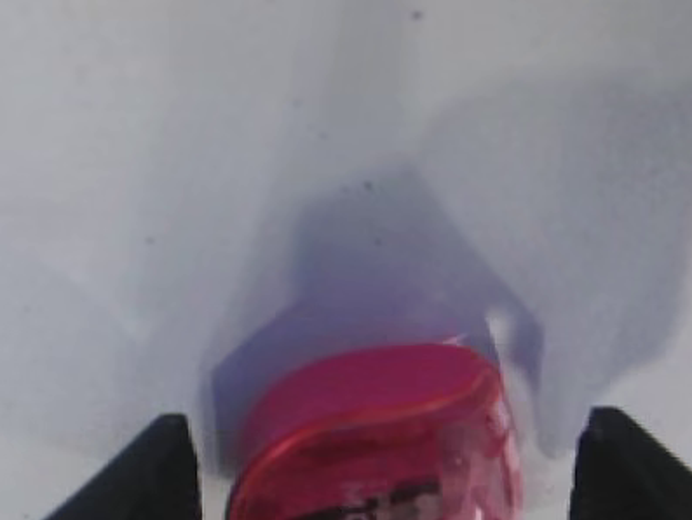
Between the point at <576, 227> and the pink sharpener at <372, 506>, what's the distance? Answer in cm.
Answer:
4.7 cm
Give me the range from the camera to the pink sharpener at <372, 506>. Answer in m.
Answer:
0.115 m
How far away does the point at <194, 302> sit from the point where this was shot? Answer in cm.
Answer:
12.1 cm
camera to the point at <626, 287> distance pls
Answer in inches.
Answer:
4.7 in
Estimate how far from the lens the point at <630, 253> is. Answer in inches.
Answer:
4.6 in
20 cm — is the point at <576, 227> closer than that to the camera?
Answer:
yep
